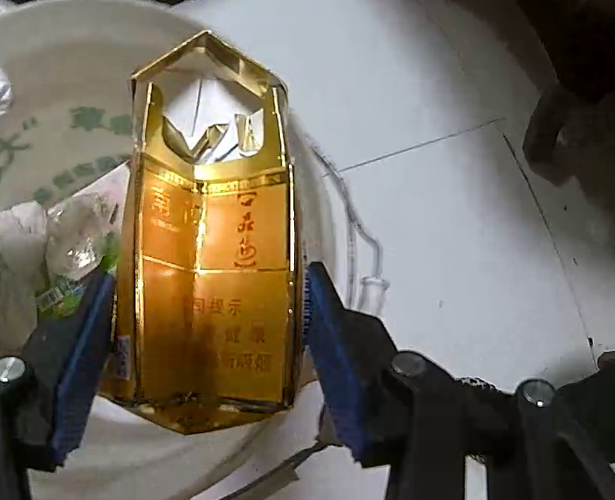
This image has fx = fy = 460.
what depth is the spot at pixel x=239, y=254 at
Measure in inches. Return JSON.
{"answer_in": 4.6}

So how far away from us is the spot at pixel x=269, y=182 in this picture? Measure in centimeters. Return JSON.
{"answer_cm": 11.9}

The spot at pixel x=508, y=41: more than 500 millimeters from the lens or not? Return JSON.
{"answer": true}

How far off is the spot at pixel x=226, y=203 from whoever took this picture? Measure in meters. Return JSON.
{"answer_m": 0.121}

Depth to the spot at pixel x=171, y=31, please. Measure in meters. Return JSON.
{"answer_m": 0.193}

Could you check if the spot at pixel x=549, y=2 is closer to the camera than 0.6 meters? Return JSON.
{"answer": false}

